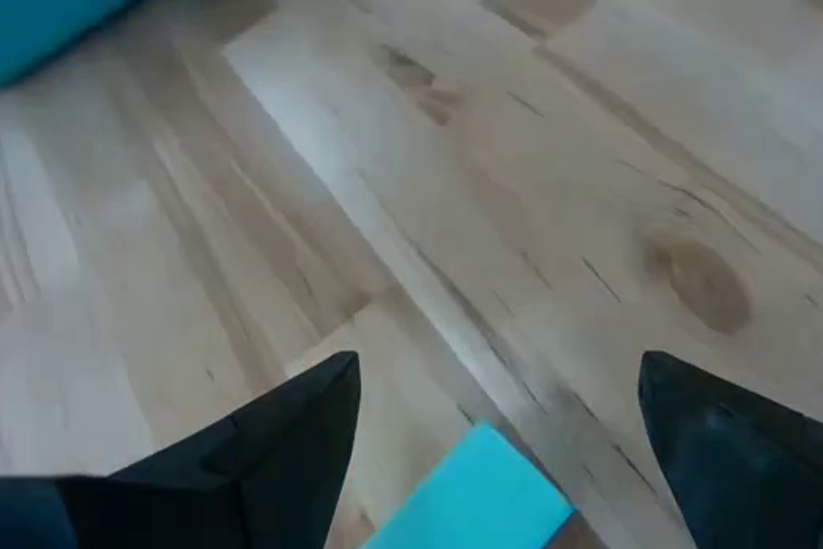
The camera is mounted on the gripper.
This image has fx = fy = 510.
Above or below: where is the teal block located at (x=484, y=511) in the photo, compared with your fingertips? In the photo, the teal block located at (x=484, y=511) is below the fingertips.
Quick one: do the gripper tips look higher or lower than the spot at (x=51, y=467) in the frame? In the frame, the gripper tips appear higher than the spot at (x=51, y=467).
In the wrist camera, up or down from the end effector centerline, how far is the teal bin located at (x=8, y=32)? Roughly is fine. Go 84 millimetres up.
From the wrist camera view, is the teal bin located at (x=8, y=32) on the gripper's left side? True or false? true
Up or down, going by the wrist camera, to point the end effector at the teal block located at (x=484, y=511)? Go down to aim at the teal block located at (x=484, y=511).
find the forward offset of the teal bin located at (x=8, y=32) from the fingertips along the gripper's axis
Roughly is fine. Roughly 140 millimetres.
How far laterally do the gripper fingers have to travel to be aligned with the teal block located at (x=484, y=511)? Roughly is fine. Something like 4 millimetres left.
